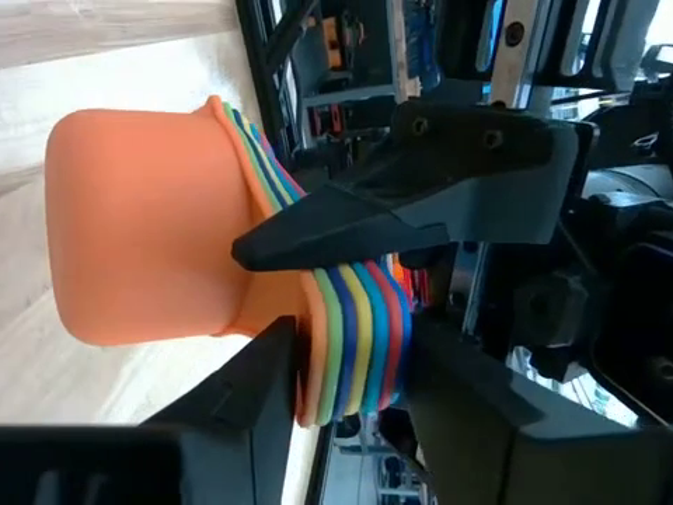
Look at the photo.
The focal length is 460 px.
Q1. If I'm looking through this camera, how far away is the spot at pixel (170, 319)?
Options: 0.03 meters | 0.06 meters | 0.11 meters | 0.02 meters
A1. 0.11 meters

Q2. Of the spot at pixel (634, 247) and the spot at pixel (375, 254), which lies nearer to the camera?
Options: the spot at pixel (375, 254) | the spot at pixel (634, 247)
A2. the spot at pixel (375, 254)

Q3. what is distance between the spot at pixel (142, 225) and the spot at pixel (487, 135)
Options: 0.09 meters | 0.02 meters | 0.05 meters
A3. 0.09 meters

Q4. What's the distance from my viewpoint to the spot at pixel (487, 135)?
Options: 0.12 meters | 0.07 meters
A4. 0.12 meters

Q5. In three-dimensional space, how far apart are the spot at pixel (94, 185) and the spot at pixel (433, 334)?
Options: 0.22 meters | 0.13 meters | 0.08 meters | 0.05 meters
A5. 0.08 meters

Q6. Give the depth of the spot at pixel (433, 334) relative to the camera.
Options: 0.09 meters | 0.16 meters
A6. 0.09 meters

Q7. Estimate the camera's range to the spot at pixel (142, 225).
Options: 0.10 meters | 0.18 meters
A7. 0.10 meters

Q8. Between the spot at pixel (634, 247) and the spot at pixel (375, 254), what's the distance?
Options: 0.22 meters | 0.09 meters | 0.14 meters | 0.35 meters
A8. 0.09 meters

